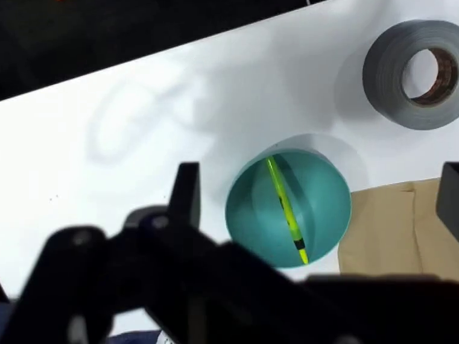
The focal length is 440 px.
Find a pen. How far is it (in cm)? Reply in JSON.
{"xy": [286, 206], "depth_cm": 64.1}
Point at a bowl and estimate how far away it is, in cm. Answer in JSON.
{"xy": [329, 212], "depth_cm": 64.0}
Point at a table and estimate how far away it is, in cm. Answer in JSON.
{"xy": [45, 169], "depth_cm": 59.7}
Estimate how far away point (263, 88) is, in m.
0.607
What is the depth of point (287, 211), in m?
0.641
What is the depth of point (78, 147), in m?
0.595
